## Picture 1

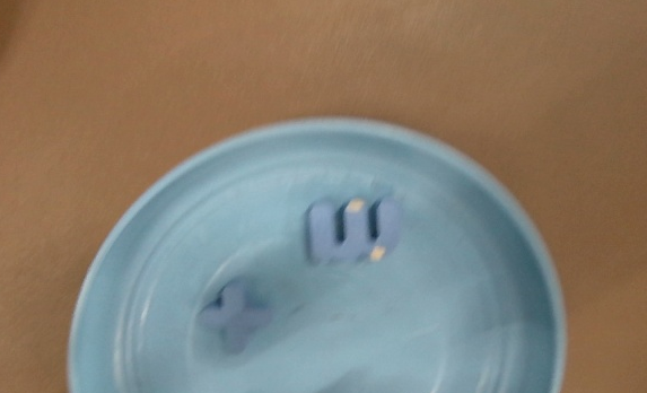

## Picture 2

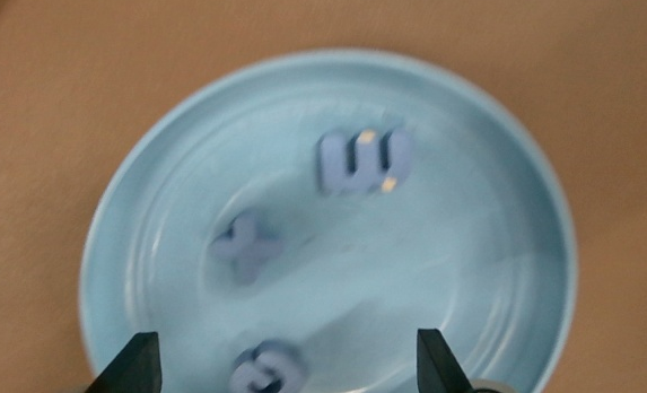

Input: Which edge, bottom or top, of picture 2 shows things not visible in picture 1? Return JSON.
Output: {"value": "bottom"}
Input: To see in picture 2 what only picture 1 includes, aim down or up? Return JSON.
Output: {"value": "up"}
